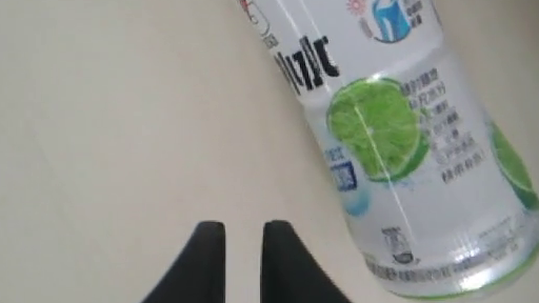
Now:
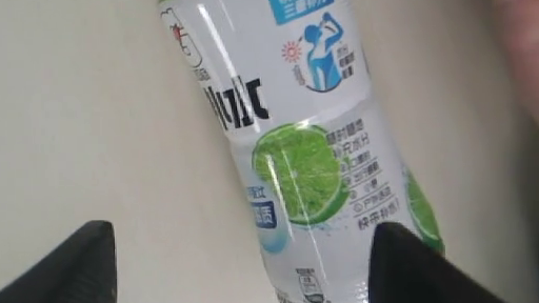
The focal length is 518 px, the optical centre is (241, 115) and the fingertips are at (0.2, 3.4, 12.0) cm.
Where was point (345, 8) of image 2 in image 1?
out of view
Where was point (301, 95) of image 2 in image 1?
[370, 47]
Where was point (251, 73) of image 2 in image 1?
[317, 31]
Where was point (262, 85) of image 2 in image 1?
[329, 42]
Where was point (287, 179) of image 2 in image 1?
[364, 136]
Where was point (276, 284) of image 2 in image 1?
[363, 248]
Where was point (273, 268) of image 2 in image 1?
[358, 233]
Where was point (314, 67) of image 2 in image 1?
[380, 18]
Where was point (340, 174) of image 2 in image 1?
[418, 126]
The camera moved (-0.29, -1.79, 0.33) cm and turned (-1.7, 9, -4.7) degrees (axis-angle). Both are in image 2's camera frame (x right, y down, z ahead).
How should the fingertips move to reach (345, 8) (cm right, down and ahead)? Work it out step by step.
In image 1: out of view, so can't triangulate
Depth by eye ≈ 17.5 cm
Right of the camera = (x - centre x) · depth / focal length = (345 - 241) · 17.5 / 518 = 3.5 cm
Down from the camera = (y - centre y) · depth / focal length = (8 - 115) · 17.5 / 518 = -3.6 cm
From the fingertips = (right, down, depth) - fingertips = (3.5, -3.6, 17.5) - (0.2, 3.4, 12.0) = (3.3, -7.0, 5.5) cm
Would closing now pinch that exact spot? no
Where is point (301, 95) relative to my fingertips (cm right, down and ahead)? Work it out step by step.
In image 1: (370, 47)
Lens distortion: small
Corrected for the turn = (370, 47) rotated by (1.7, -9, 4.7) degrees = (292, 41)
Shift in y = 41 - 95 = -54 px
Pixels from centre = 41 - 115 = -74 px
Depth = (focal length · move down - pixels from centre · move ahead) / shift = (518 · (-1.79) - (-74) · 0.33) / (-54) = (-927.22 - (-24.42)) / (-54) = -902.8 / (-54) = 16.7 cm
Right of the camera = (x - centre x) · depth / focal length = (301 - 241) · 16.7 / 518 = 1.9 cm
Down from the camera = (y - centre y) · depth / focal length = (95 - 115) · 16.7 / 518 = -0.6 cm
From the fingertips = (right, down, depth) - fingertips = (1.9, -0.6, 16.7) - (0.2, 3.4, 12.0) = (1.7, -4.0, 4.7) cm
Would closing now pinch that exact spot? no
